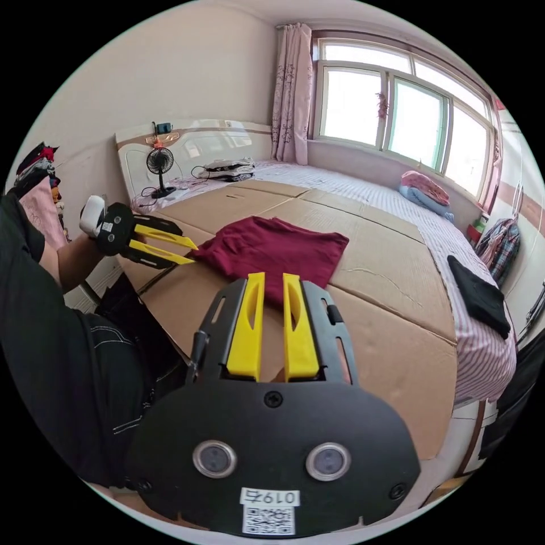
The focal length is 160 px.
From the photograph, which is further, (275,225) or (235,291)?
(275,225)

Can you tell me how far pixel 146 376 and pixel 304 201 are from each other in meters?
0.834

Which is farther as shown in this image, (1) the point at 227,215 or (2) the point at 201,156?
(2) the point at 201,156

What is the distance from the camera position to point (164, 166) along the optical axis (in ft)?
2.522

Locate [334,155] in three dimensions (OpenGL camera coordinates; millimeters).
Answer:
(855, 1683, -1754)

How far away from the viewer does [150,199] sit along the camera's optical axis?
79.5cm

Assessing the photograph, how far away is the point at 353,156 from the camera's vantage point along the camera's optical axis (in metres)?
1.644

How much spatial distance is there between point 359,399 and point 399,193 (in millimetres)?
2306

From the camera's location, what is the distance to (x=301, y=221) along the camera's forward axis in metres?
0.530

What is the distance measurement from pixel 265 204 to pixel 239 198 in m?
0.159

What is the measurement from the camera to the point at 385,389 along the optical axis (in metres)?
0.165

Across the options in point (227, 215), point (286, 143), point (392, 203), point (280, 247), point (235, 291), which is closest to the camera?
point (235, 291)

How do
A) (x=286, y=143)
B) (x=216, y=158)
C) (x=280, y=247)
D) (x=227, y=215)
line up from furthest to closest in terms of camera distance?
(x=286, y=143) → (x=216, y=158) → (x=227, y=215) → (x=280, y=247)

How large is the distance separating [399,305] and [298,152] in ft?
7.979

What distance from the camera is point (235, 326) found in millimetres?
77

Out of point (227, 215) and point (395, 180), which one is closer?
point (227, 215)

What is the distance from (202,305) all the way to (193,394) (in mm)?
248

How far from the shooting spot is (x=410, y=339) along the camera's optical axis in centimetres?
21.8

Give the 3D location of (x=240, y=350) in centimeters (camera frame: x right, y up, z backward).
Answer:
(-1.4, -3.3, -6.7)

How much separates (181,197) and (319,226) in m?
0.814

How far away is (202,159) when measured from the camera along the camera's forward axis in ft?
3.934

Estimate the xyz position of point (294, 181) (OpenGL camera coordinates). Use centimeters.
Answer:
(18.0, 77.0, -115.0)

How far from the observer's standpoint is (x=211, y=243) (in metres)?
0.377
